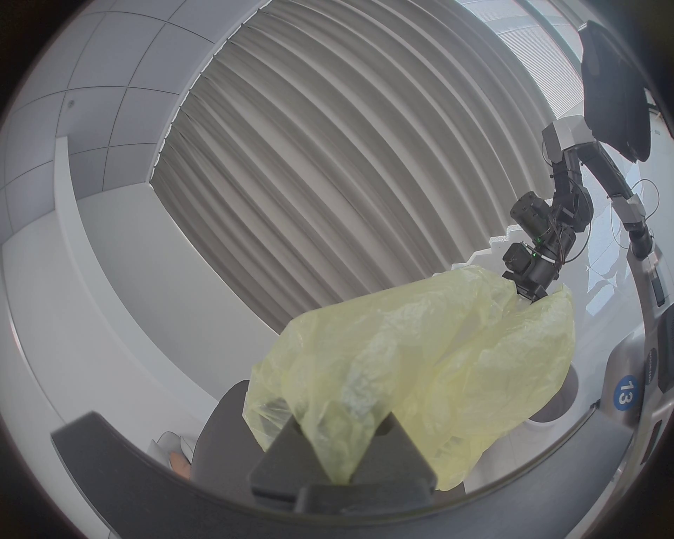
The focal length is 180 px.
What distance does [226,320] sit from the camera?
5.535 ft

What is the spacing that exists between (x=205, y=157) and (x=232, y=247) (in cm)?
92.6

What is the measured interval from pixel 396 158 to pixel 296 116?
77.4cm

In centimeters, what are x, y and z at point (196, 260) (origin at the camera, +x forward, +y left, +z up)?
(173.5, 159.5, 11.9)

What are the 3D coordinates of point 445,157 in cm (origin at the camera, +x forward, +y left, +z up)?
(101.5, -75.1, 78.4)

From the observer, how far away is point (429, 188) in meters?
1.124

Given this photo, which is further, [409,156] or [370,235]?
[370,235]

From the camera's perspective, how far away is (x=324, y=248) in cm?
149.7

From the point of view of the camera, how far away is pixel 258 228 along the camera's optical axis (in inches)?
59.69

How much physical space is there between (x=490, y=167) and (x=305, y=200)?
1426 mm

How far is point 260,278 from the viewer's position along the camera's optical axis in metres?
1.760

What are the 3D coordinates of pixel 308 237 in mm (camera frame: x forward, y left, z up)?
(1524, 253, 280)

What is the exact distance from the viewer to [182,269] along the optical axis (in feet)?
5.057

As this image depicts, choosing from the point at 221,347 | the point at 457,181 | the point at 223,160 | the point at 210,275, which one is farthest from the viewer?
the point at 210,275

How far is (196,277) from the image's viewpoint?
1.639m

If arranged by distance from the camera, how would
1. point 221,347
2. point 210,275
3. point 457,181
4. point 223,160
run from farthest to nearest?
1. point 210,275
2. point 221,347
3. point 223,160
4. point 457,181

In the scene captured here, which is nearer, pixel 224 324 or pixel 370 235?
pixel 370 235

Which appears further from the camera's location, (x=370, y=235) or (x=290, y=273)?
(x=290, y=273)

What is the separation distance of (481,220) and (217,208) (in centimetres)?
227.5

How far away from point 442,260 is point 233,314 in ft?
6.898

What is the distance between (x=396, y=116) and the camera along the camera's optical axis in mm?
932

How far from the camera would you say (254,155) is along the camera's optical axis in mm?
1196

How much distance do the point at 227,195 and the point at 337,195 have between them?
0.995 metres
